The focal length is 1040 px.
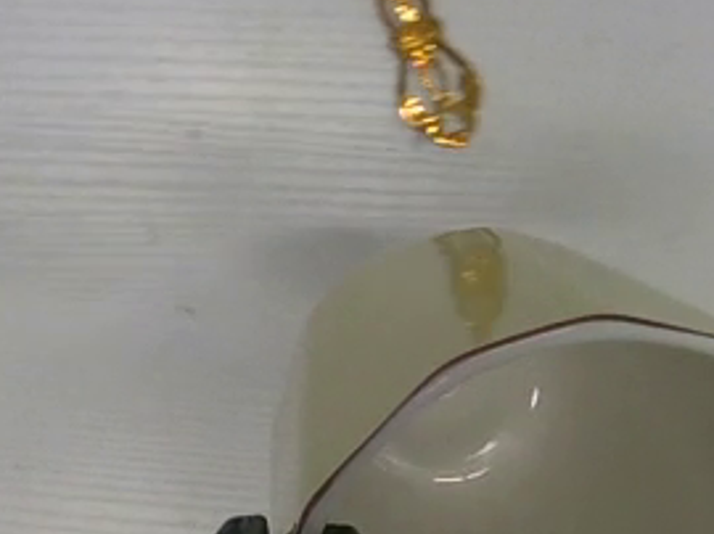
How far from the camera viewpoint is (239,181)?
321 millimetres

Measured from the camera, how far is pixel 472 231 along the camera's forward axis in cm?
32.5

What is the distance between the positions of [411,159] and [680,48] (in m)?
0.09

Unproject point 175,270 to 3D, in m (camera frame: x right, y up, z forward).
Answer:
(-0.056, -0.002, 0.321)

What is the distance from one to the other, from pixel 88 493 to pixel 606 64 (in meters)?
0.21

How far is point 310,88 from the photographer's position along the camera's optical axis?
0.32 meters

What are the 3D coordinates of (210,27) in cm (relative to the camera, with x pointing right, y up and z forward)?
(-4.3, 6.9, 31.7)

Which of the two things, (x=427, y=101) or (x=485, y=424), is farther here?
(x=427, y=101)

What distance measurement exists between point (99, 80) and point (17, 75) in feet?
0.08

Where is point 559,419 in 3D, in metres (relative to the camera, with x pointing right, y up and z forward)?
(0.039, -0.029, 0.197)

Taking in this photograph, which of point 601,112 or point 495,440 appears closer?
point 495,440

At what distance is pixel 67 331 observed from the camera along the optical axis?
31.9cm

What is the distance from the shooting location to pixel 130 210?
318 mm

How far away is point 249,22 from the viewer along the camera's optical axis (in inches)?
12.51

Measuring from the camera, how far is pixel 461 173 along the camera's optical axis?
1.073 ft

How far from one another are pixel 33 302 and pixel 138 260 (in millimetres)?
35

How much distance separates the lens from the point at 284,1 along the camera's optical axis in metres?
0.32

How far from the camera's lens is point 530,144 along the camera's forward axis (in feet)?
1.08

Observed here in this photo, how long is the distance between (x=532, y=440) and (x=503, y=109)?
148mm

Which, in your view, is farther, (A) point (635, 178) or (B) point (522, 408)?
(A) point (635, 178)

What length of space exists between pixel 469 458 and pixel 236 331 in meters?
0.13
